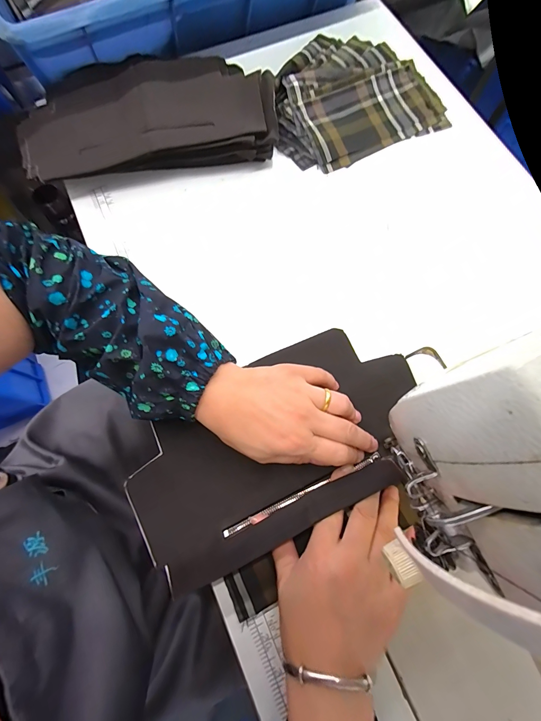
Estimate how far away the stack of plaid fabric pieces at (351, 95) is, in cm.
39.6
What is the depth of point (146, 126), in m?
0.358
